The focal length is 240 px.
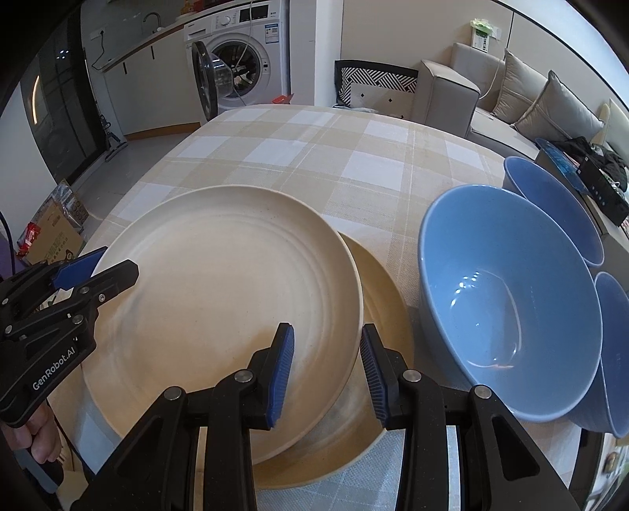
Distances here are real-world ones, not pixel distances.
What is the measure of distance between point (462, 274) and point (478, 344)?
2.29 inches

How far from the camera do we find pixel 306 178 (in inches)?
11.04

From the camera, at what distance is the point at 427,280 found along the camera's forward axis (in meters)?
0.10

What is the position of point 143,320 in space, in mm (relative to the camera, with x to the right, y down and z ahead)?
(-136, 36, 139)

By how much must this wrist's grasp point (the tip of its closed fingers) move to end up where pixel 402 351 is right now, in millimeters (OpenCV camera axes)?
(46, 13, 9)

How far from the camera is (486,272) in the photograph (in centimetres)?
17.6

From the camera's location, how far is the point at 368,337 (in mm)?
106

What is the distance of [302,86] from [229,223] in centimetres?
116.2

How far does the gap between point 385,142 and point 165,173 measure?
0.36 m

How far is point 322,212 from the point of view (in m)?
0.25

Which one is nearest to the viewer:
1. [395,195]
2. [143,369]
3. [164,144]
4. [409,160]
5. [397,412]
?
[397,412]

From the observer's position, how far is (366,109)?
1279mm

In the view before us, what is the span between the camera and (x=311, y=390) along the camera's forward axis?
122 mm

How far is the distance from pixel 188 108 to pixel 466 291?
6.093ft

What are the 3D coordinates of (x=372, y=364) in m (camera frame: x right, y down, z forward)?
(0.019, 0.037, 0.091)

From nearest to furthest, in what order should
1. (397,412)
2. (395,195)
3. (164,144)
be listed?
1. (397,412)
2. (395,195)
3. (164,144)

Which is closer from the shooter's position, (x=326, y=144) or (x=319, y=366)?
(x=319, y=366)

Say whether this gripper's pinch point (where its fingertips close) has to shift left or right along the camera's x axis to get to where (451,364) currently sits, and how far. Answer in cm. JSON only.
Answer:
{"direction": "right", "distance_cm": 5.7}

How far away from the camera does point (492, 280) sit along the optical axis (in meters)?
0.17

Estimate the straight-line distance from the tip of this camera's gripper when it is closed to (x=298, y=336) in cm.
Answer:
2.2

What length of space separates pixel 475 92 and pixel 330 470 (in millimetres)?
1025

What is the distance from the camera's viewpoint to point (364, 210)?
251 millimetres

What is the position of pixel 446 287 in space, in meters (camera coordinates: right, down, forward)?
(0.090, 0.012, 0.164)

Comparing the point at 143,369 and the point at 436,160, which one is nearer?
the point at 143,369

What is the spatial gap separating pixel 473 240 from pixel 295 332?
152mm

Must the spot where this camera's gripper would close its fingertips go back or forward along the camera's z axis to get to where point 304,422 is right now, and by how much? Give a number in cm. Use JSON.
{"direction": "back", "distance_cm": 2.4}
